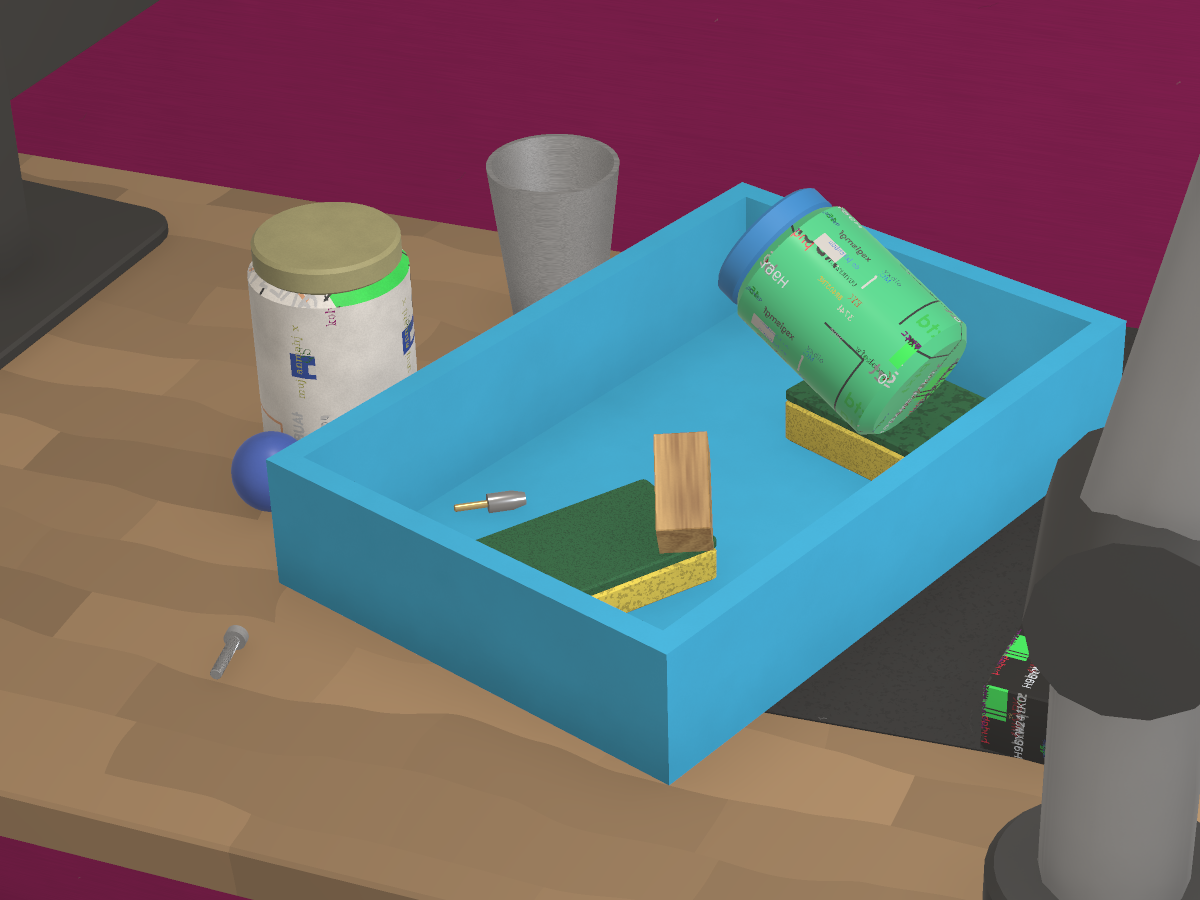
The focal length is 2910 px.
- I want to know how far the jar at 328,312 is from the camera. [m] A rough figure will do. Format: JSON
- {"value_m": 1.5}
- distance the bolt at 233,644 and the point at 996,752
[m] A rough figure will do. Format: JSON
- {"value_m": 0.4}
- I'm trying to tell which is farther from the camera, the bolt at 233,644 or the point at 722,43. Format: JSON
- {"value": "point at 722,43"}
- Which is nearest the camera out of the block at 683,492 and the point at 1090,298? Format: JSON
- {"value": "block at 683,492"}
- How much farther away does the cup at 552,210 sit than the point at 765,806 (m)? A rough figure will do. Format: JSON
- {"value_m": 0.3}
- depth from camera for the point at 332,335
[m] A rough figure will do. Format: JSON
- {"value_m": 1.5}
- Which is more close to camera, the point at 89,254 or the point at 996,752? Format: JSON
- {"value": "point at 996,752"}
